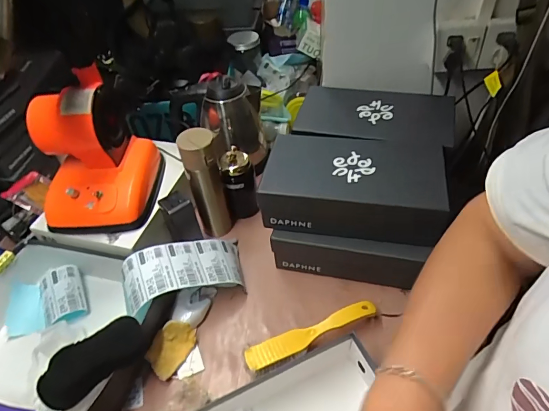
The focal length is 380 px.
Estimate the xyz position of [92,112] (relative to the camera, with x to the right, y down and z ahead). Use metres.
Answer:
(-0.300, -0.154, 0.628)

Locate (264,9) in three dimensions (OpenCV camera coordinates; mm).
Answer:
(-34, -651, 1264)

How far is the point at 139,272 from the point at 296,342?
282mm

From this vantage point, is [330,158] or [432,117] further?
[432,117]

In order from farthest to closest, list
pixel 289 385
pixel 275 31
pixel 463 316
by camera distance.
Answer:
pixel 275 31 → pixel 289 385 → pixel 463 316

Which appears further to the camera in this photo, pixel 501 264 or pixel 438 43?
pixel 438 43

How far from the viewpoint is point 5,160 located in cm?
82.9

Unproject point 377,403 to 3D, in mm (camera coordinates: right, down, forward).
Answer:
(79, 152, 291)

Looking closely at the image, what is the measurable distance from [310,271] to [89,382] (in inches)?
15.66

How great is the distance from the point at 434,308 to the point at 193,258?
1.475 ft

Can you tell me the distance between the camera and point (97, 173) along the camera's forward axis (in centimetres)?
67.9

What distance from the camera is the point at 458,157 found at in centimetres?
83.9

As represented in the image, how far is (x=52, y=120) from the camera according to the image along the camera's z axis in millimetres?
631

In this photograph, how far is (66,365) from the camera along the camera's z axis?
1.723 ft

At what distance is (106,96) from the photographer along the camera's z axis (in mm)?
678

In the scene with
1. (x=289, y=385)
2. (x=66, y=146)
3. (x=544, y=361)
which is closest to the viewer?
(x=544, y=361)

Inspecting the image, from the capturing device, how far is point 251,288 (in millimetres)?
713

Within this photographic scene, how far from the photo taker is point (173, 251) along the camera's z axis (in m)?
0.671

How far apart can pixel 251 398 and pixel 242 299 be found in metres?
0.180

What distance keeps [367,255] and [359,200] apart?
111 mm

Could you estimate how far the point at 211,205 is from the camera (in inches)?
29.68

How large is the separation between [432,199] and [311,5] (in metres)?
0.819

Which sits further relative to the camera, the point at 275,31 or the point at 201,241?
the point at 275,31
